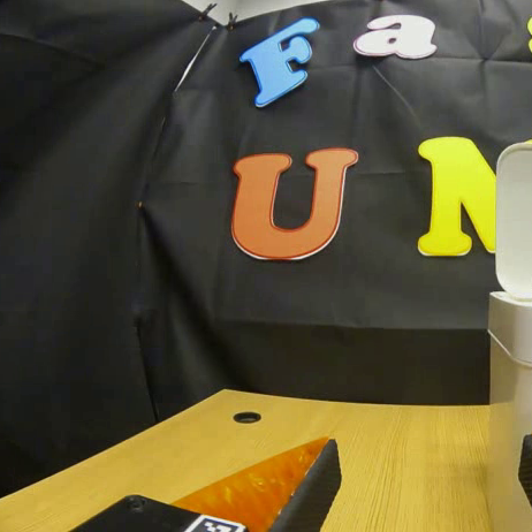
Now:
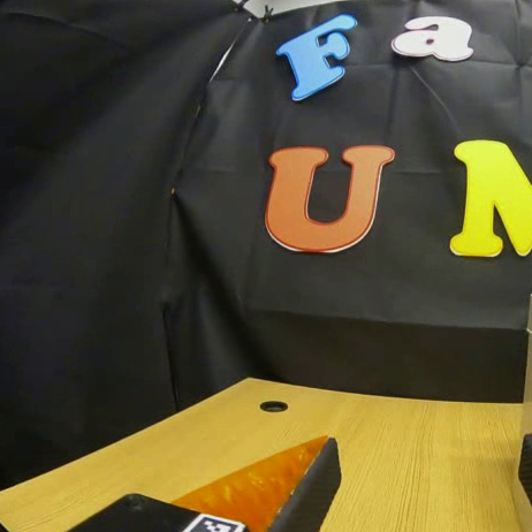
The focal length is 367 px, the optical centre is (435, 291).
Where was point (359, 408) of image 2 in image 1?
[334, 415]
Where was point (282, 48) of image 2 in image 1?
[245, 55]
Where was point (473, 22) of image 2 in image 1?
[437, 19]
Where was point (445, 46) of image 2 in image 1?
[407, 44]
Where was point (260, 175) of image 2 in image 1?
[226, 184]
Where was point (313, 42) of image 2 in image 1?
[276, 47]
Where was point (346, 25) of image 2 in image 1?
[308, 29]
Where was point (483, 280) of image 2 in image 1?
[453, 280]
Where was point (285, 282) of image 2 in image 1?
[253, 292]
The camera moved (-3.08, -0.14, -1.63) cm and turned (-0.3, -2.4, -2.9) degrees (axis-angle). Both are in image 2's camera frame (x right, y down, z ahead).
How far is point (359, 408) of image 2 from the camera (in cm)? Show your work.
In image 1: (334, 415)
Lens distortion: too large to triangulate
Estimated depth ~ 63.4 cm
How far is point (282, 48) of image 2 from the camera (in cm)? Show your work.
In image 1: (245, 55)
Lens distortion: too large to triangulate
Estimated depth ~ 76.8 cm
